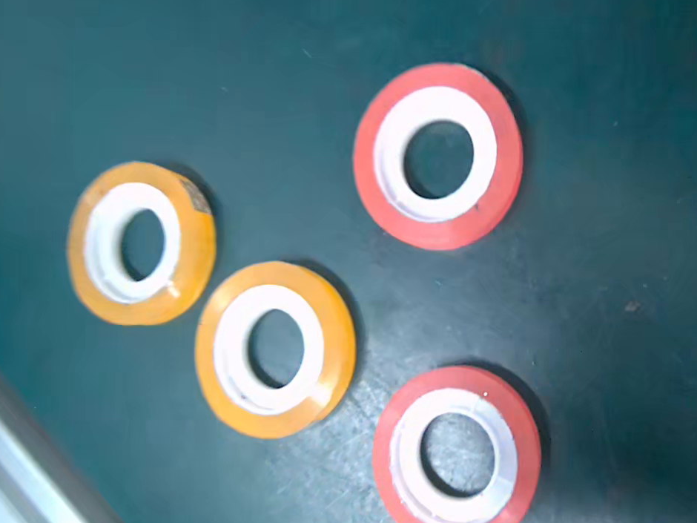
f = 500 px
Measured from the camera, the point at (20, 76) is 253 mm away.
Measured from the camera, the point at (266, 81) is 202 mm away.
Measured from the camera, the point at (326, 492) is 170 mm away.
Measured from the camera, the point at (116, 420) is 210 mm away.
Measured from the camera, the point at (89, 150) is 233 mm away.
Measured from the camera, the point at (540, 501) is 139 mm away.
